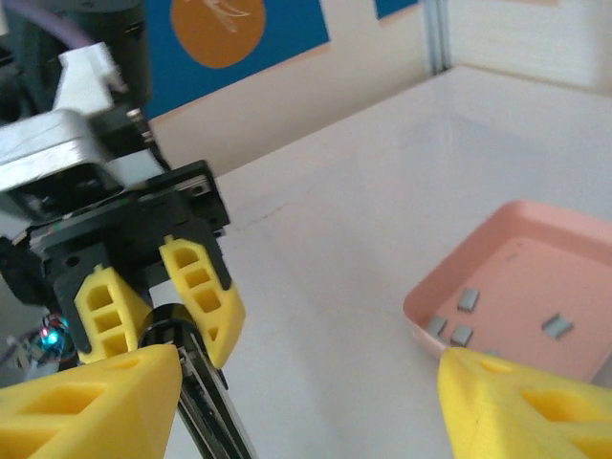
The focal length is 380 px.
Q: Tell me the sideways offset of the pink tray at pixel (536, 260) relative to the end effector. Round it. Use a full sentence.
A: In the left-right direction, the pink tray at pixel (536, 260) is displaced from the claw by 22 centimeters to the right.
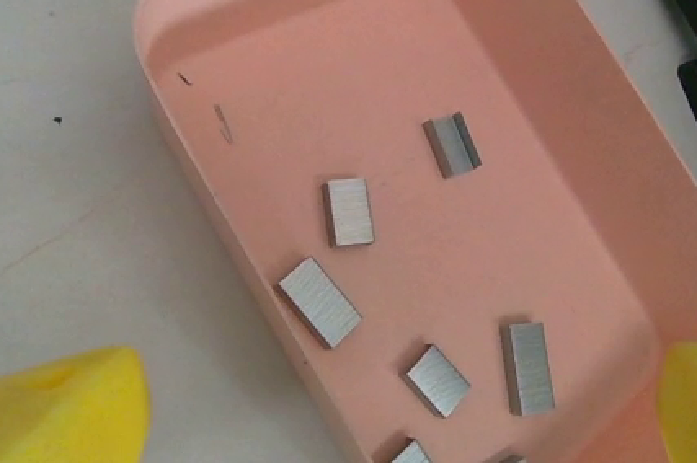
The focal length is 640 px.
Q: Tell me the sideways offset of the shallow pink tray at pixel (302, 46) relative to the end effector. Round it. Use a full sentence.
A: In the left-right direction, the shallow pink tray at pixel (302, 46) is displaced from the claw by 3 centimeters to the left.
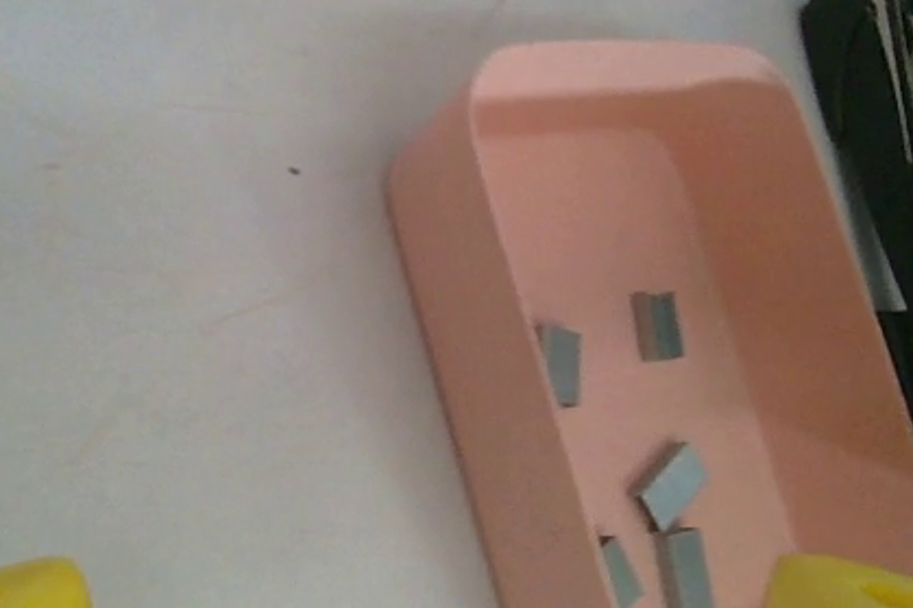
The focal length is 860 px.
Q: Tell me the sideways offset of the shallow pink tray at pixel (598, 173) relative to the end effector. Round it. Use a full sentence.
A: In the left-right direction, the shallow pink tray at pixel (598, 173) is displaced from the claw by 5 centimeters to the right.
